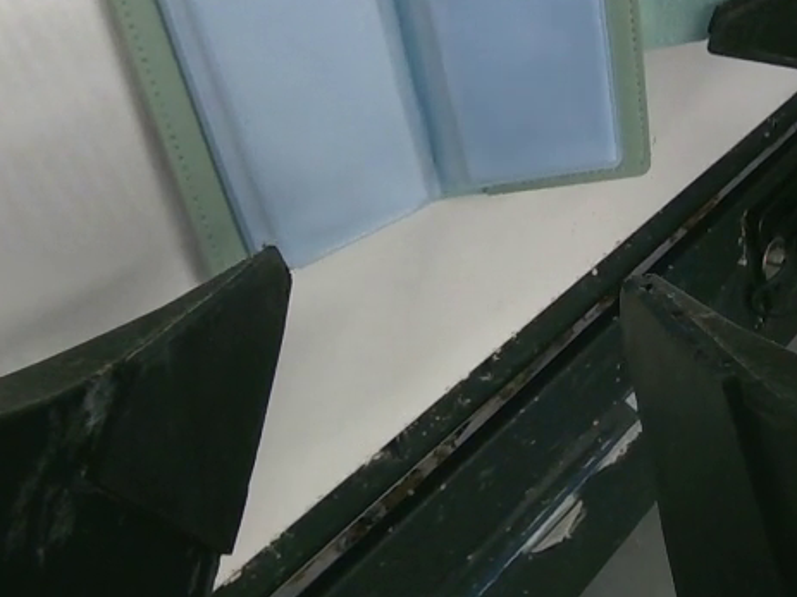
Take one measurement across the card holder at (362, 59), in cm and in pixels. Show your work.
Physical span: about 14.2 cm
Opposite edges: (150, 103), (638, 25)
Span in the image = sqrt((638 - 150)^2 + (103 - 25)^2) = 494 px
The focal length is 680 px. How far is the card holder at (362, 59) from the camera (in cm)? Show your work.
Distance from the camera = focal length * physical span / span in the image = 680 * 14.2 / 494 = 19.5 cm
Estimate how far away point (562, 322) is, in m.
0.31
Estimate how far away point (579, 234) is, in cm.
30.1
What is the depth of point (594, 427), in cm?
33.3
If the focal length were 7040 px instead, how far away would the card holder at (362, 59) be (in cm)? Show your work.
Distance from the camera = focal length * physical span / span in the image = 7040 * 14.2 / 494 = 202.4 cm
